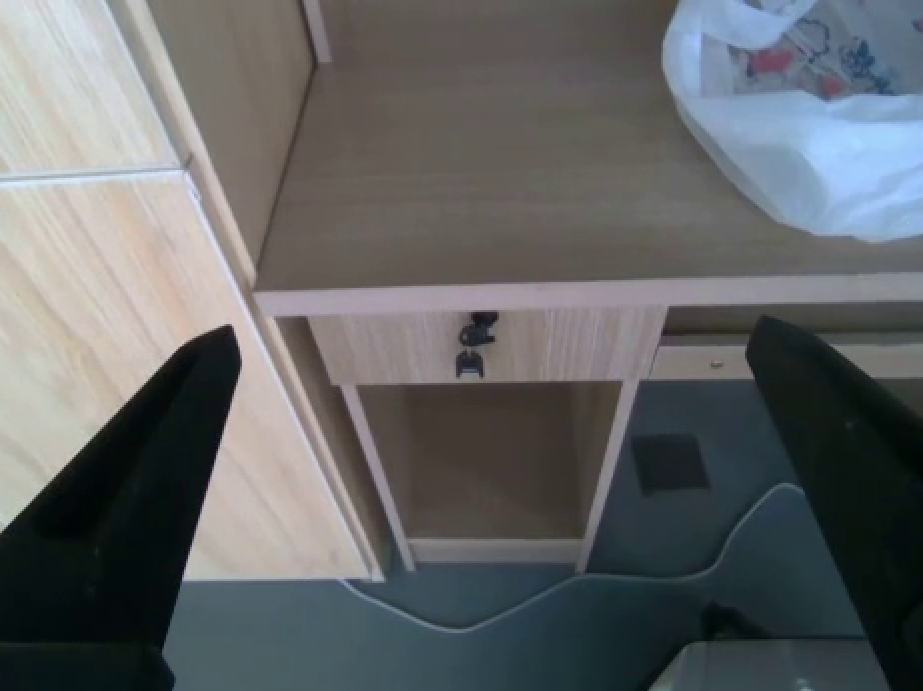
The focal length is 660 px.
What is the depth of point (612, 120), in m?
0.58
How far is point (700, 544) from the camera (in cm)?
105.8
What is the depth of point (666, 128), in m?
0.57
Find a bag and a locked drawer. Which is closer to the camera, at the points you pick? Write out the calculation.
Bag: at (814, 106), depth ≈ 43.2 cm
Locked drawer: at (574, 342), depth ≈ 54.8 cm
Depths: 43.2 < 54.8
Answer: bag
